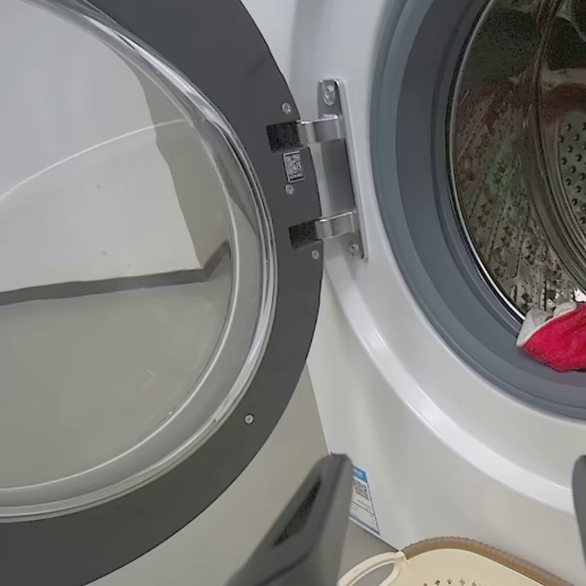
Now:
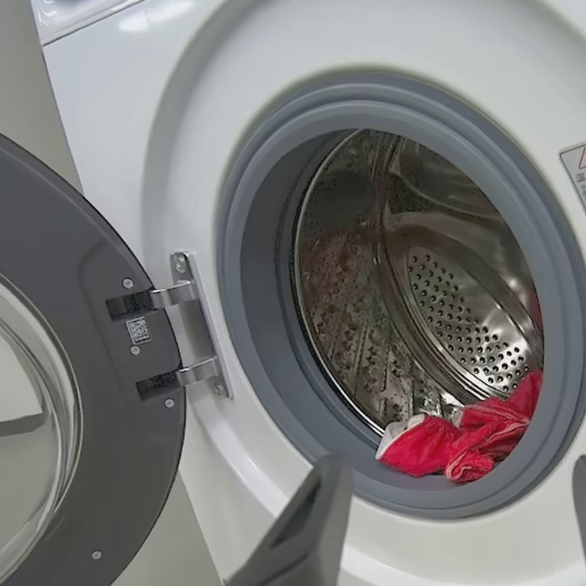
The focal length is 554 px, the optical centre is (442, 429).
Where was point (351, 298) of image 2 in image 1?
[493, 167]
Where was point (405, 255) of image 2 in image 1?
[558, 121]
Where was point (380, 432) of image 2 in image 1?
[520, 318]
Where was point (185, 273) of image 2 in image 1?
[333, 106]
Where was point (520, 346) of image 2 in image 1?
out of view
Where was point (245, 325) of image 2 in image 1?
[394, 175]
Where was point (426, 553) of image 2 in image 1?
[561, 456]
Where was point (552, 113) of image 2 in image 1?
out of view
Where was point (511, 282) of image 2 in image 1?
out of view
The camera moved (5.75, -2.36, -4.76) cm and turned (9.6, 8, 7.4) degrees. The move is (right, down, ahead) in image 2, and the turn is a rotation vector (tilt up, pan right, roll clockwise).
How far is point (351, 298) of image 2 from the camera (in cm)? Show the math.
Same point in image 1: (493, 167)
Lens distortion: small
With the camera's turn undone = (493, 167) rotated by (-9.6, -8, -7.4) degrees = (388, 274)
Parallax in x = 388 − 351 = 37 px
Pixels from centre = 388 − 442 = -54 px
Depth = (focal length × move right − pixels from centre × move ahead) / parallax = (554 × 5.75 − (-54) × (-4.76)) / 37 = (3185.5 − 257.04) / 37 = 2928.46 / 37 = 79.1 cm
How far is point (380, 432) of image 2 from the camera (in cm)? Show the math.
Same point in image 1: (520, 318)
Lens distortion: small
With the camera's turn undone = (520, 318) rotated by (-9.6, -8, -7.4) degrees = (433, 409)
Parallax in x = 433 − 380 = 53 px
Pixels from centre = 433 − 442 = -9 px
Depth = (focal length × move right − pixels from centre × move ahead) / parallax = (554 × 5.75 − (-9) × (-4.76)) / 53 = (3185.5 − 42.84) / 53 = 3142.66 / 53 = 59.3 cm
